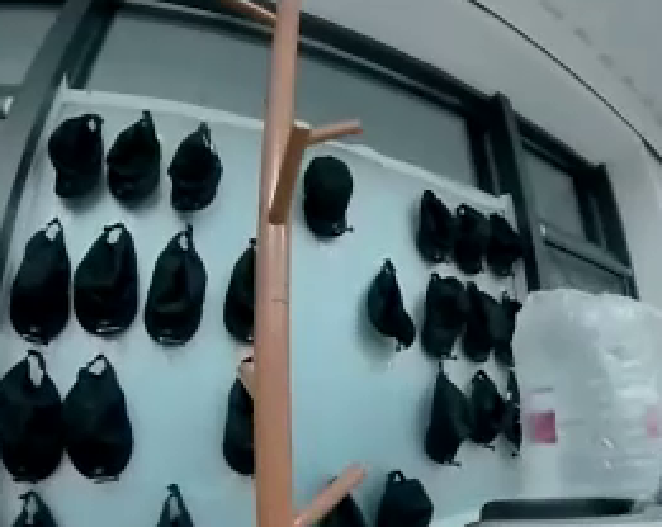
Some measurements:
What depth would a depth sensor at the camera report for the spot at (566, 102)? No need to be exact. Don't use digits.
One hundred seventy-three centimetres.
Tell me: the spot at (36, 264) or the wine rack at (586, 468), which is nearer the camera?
Not found.
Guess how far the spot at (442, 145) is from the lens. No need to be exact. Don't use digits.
One hundred sixty-four centimetres.
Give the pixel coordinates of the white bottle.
White bottle not visible.
